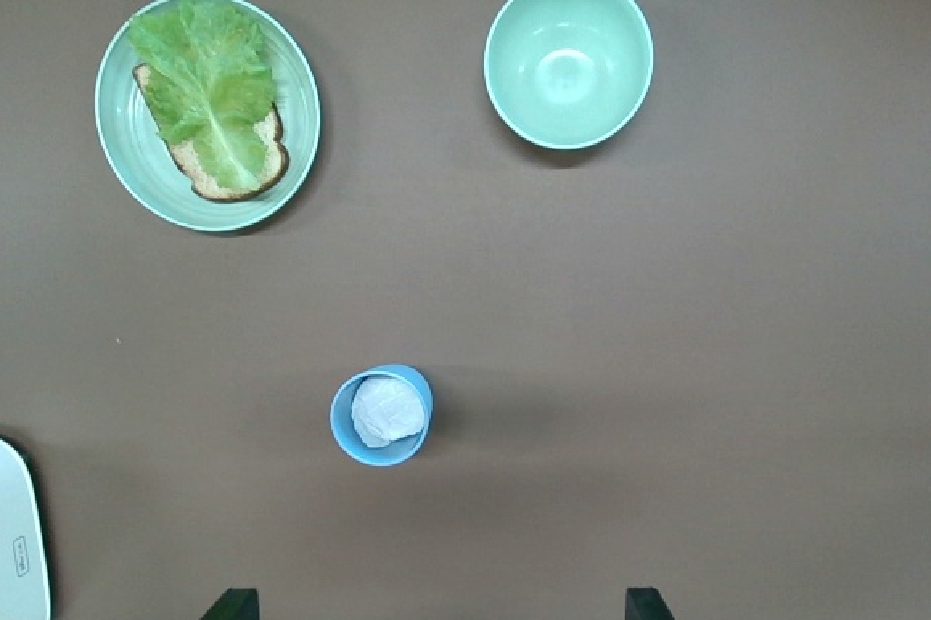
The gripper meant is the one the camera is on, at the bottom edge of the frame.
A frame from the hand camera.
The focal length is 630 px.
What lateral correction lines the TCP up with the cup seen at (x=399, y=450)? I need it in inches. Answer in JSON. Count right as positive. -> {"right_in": -2.5}
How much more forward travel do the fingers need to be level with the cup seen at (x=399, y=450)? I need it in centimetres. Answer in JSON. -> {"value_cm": 36.8}
